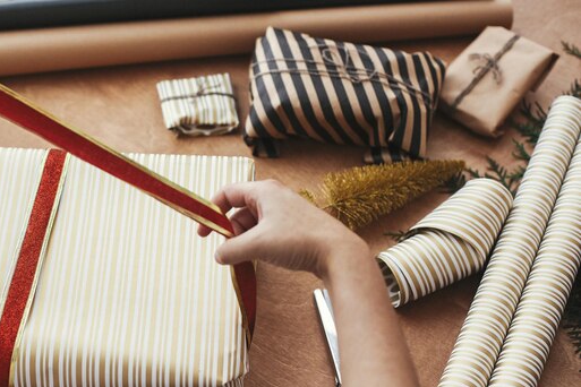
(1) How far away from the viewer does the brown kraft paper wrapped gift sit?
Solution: Estimated at 126.6 centimetres.
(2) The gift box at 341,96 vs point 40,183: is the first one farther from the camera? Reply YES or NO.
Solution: YES
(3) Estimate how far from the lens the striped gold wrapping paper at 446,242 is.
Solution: Looks like 108.3 centimetres.
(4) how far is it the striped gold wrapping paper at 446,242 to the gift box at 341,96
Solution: 23.2 centimetres or so.
